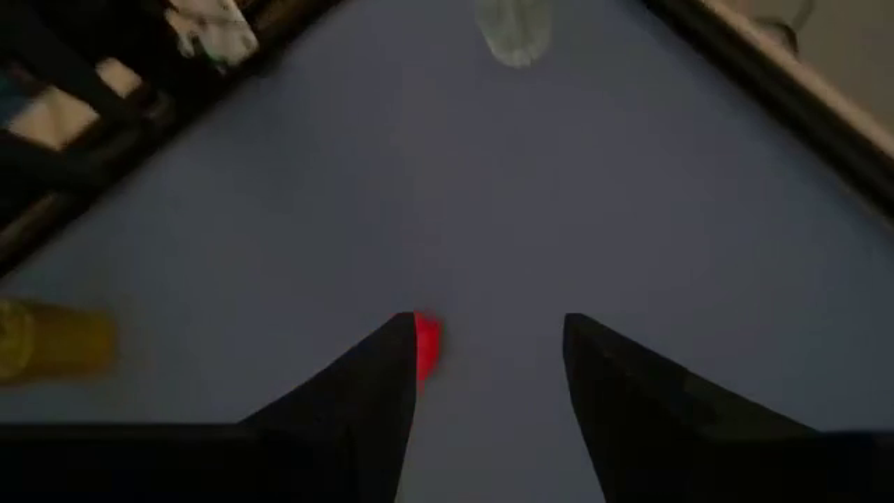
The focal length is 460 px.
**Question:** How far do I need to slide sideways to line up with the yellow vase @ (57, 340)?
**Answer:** 34.2 cm to the left

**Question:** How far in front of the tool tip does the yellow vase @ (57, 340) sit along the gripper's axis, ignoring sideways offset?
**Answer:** about 23.2 cm

